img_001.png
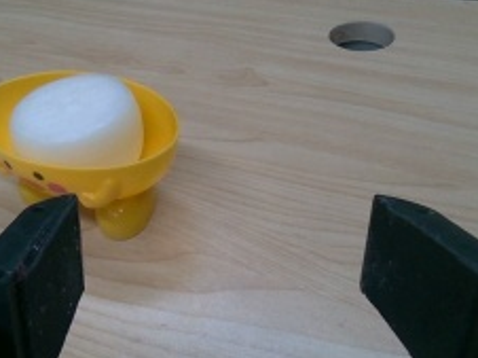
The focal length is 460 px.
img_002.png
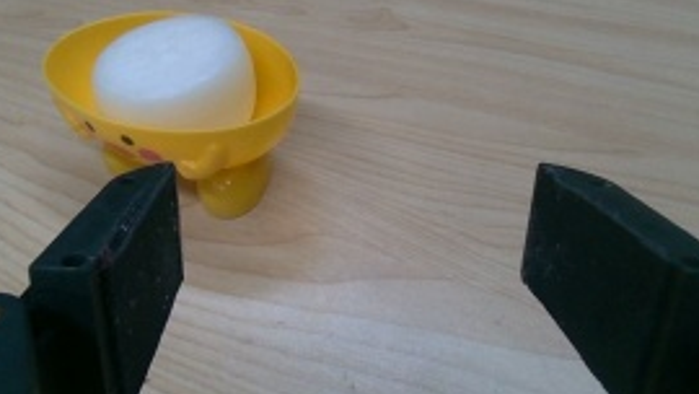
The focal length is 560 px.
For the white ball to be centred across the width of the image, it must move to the right.
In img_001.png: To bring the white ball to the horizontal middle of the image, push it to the right.
